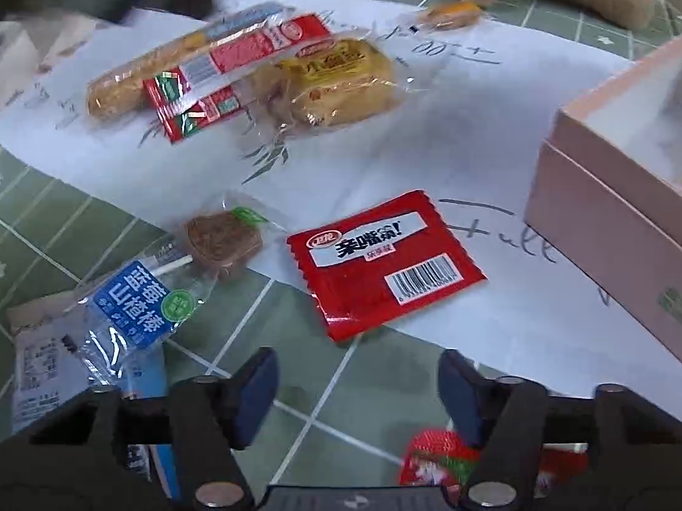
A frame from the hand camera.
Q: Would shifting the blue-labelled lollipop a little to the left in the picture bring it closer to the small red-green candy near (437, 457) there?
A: No
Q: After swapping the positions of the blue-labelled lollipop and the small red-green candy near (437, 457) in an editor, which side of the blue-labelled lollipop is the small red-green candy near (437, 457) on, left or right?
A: Left
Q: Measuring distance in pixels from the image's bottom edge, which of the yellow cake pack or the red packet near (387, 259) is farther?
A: The yellow cake pack
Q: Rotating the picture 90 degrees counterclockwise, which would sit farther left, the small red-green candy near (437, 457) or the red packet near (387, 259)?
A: The red packet
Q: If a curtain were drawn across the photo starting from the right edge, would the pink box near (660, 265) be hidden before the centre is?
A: Yes
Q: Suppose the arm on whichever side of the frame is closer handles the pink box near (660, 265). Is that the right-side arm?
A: Yes
